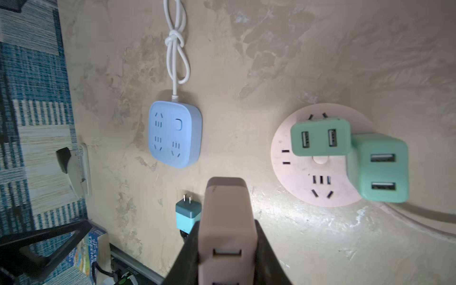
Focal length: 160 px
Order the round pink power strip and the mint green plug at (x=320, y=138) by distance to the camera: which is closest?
the mint green plug
